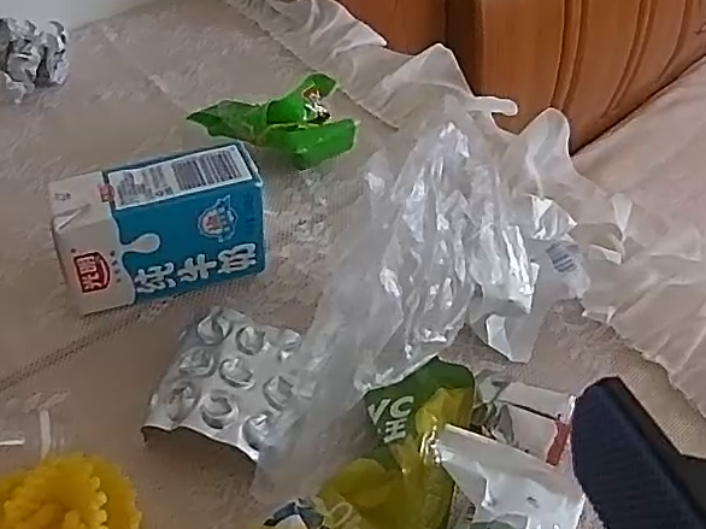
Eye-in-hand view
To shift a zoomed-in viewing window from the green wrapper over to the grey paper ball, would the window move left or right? Left.
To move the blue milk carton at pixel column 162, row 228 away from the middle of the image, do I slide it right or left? Left.
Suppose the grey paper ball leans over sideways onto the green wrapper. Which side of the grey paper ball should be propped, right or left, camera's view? Right.
